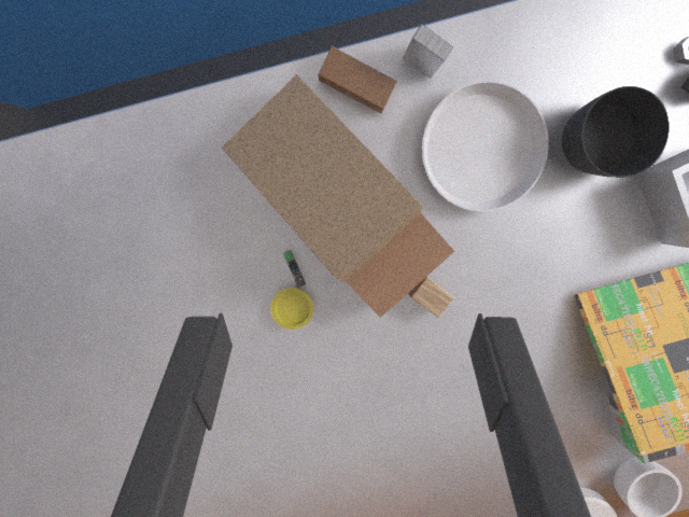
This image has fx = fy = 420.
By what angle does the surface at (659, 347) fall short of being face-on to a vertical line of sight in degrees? Around 20°
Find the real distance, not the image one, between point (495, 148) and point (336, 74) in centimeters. Around 19.6 cm
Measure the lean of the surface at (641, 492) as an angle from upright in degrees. Around 89°
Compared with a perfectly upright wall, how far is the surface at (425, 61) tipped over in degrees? Around 0°
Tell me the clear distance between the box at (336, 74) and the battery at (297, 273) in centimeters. Around 18.3 cm
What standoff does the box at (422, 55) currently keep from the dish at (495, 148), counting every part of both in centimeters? Around 2.7 cm
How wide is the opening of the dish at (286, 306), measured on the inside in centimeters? Around 4.1 cm
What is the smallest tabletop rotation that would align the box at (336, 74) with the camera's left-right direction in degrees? Around 27°
